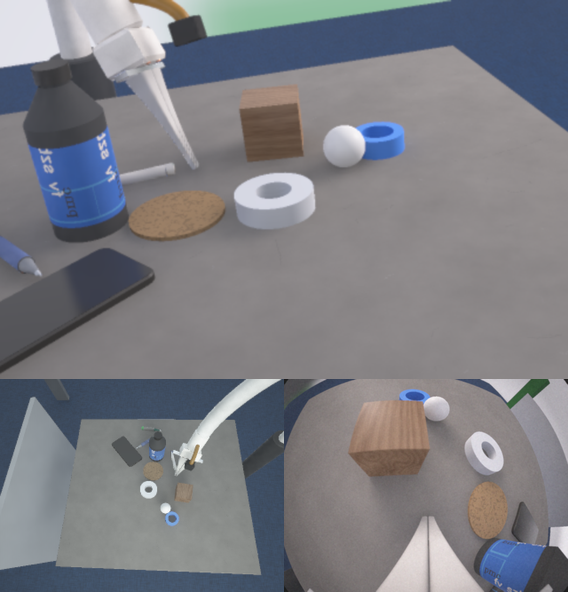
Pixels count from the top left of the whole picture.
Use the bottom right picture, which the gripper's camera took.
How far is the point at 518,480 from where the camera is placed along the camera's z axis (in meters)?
0.173

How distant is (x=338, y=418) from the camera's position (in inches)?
4.60

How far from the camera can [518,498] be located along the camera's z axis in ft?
0.533

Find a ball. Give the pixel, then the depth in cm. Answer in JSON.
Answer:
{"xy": [436, 409], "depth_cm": 11.8}

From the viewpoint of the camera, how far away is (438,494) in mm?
127

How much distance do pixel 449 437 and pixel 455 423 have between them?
38mm

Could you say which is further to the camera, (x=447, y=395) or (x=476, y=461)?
(x=447, y=395)

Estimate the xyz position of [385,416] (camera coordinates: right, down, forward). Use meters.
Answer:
(-0.032, -0.056, 0.070)

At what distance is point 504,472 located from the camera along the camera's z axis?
0.165m

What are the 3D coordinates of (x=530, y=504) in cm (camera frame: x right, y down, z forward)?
(25.3, 4.6, 17.3)

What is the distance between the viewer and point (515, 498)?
16.0cm

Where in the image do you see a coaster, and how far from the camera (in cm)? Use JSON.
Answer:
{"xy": [487, 510], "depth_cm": 13.4}

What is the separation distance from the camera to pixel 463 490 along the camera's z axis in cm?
13.5

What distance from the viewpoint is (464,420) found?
16.9cm

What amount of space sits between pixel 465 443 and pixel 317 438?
24.7cm

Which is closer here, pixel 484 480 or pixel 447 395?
pixel 484 480

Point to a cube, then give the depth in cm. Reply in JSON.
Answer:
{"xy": [390, 438], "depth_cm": 6.7}

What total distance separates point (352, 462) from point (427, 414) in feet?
0.393

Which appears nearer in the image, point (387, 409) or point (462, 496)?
point (387, 409)

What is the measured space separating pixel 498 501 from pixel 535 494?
0.199 metres

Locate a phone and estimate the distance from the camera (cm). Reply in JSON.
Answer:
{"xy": [524, 526], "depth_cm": 14.5}
